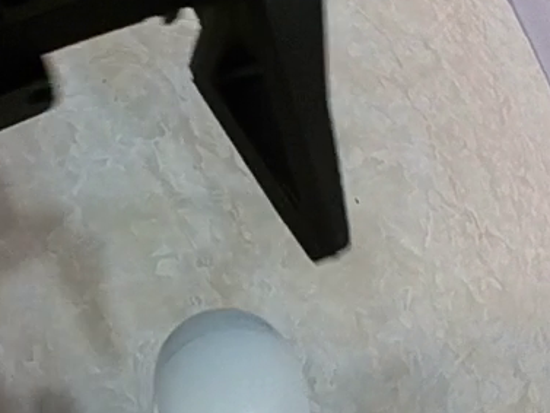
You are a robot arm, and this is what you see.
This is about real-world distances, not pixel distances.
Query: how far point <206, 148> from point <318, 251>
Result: 279 mm
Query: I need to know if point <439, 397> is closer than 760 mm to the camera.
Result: yep
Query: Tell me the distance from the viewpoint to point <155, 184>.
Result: 362 mm
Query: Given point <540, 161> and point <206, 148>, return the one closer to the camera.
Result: point <206, 148>
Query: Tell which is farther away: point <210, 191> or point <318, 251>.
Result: point <210, 191>
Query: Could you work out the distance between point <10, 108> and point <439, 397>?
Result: 368 mm
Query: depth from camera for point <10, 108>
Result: 120 mm
